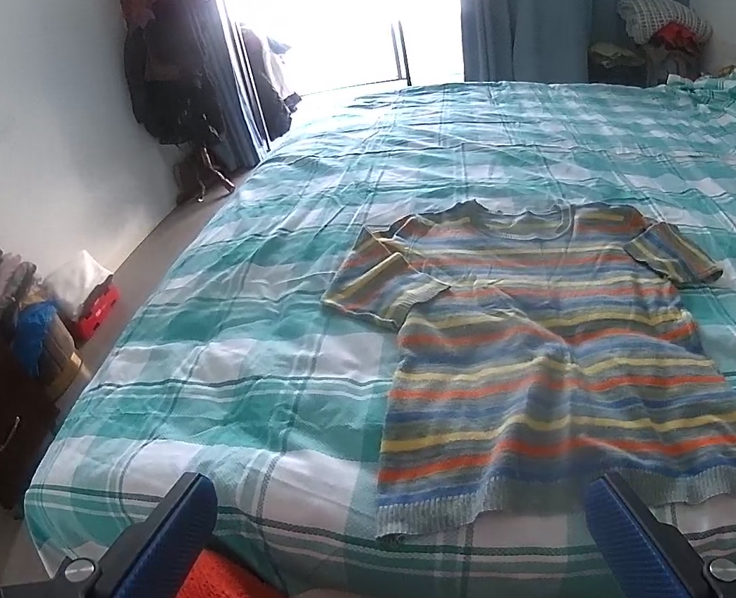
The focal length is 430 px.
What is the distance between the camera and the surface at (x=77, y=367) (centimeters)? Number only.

136.4

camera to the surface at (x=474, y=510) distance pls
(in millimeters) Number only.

281

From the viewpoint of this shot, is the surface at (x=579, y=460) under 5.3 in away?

No.

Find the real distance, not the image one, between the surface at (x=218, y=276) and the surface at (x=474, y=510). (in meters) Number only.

0.537

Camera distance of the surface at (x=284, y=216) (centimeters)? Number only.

79.1

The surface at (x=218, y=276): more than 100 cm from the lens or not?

No.

